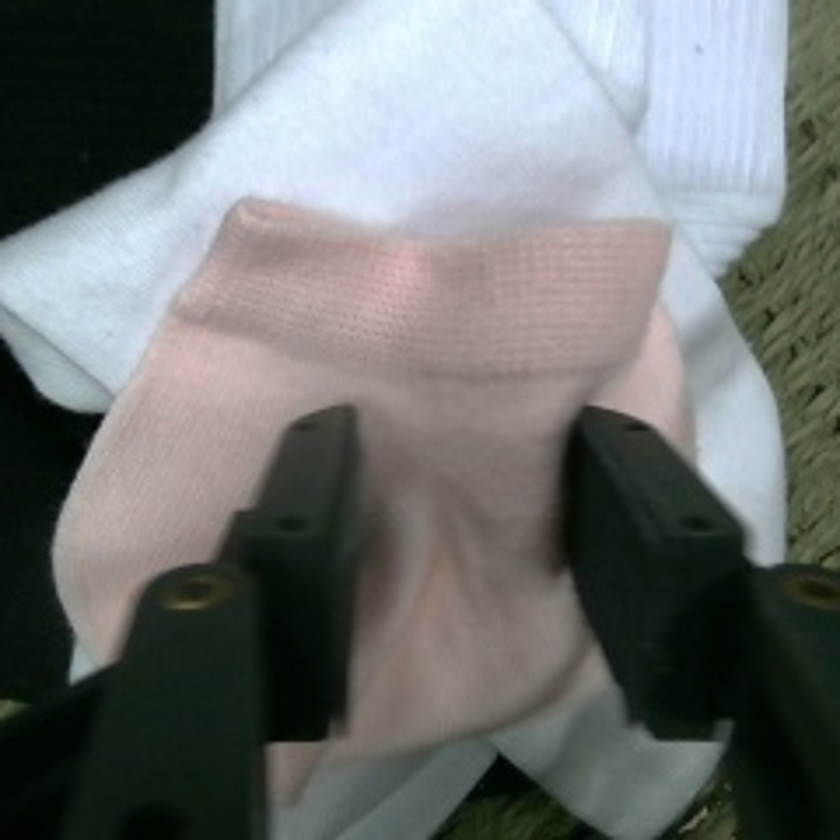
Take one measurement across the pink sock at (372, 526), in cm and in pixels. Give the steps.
True size ≈ 6.9 cm
Edge pixels: (360, 758), (387, 237)
Size in the image = √((387 − 360)² + (758 − 237)²) = 522 px
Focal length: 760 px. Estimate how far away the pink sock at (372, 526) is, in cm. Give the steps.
Depth = focal length × true size / size in the image = 760 × 6.9 / 522 = 10.0 cm
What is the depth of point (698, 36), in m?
0.137
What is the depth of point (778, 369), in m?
0.153
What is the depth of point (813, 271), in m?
0.152
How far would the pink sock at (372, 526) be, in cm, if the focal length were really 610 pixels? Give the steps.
Depth = focal length × true size / size in the image = 610 × 6.9 / 522 = 8.1 cm
